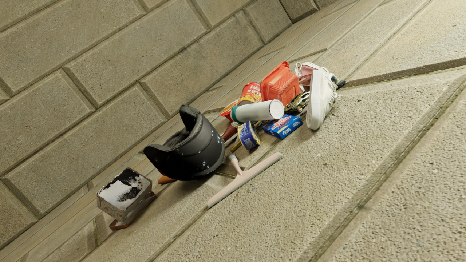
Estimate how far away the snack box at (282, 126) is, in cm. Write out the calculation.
Edge pixels: (269, 134), (300, 117)
True span across the view ≈ 11.2 cm
Apparent span = √((300 - 269)² + (134 - 117)²) = 35 px
Focal length ≈ 330 px
Depth = focal length · true span / apparent span = 330 · 11.2 / 35 = 105.6 cm
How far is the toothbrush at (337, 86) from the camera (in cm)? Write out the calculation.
Edge pixels: (299, 114), (346, 81)
True span across the view ≈ 18.7 cm
Apparent span = √((346 - 299)² + (114 - 81)²) = 57 px
Depth = focal length · true span / apparent span = 330 · 18.7 / 57 = 108.3 cm
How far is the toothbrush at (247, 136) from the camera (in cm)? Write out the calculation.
Edge pixels: (248, 121), (248, 151)
True span across the view ≈ 10.8 cm
Apparent span = 151 - 121 = 30 px
Depth = focal length · true span / apparent span = 330 · 10.8 / 30 = 118.8 cm
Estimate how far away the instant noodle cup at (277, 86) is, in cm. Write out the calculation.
Edge pixels: (262, 100), (294, 73)
True span across the view ≈ 14.9 cm
Apparent span = √((294 - 262)² + (100 - 73)²) = 42 px
Depth = focal length · true span / apparent span = 330 · 14.9 / 42 = 117.1 cm
